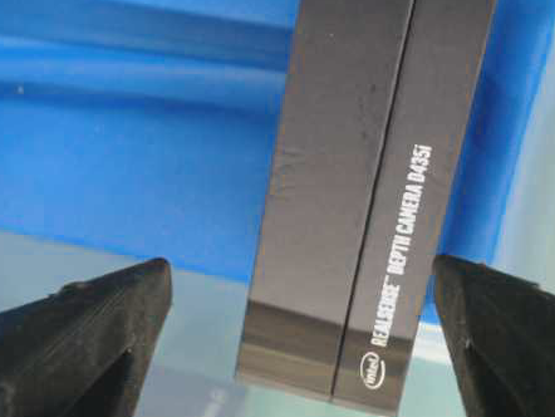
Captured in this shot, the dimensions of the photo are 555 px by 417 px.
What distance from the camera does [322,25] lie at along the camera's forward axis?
227mm

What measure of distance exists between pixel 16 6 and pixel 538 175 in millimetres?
213

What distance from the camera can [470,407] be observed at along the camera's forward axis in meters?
0.14

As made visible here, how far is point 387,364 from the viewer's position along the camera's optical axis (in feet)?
0.79

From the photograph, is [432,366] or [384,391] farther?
[432,366]

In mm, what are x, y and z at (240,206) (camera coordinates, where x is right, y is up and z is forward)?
(-15, 1, 333)

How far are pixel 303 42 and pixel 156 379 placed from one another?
218mm

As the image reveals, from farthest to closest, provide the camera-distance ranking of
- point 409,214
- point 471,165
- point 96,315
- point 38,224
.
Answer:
point 38,224 → point 471,165 → point 409,214 → point 96,315

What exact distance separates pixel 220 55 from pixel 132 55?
36 millimetres

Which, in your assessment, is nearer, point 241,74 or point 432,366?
point 241,74

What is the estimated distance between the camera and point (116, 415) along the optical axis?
5.29 inches

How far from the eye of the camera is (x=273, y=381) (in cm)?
24.9

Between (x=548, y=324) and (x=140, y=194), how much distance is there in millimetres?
251

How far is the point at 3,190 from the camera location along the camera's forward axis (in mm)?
352

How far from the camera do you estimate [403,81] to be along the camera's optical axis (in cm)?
22.4

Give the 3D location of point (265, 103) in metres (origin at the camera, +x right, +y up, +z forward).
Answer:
(-0.005, 0.041, 0.323)

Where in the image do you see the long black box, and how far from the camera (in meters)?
[362,173], 0.232 meters

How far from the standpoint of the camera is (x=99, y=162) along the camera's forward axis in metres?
0.34
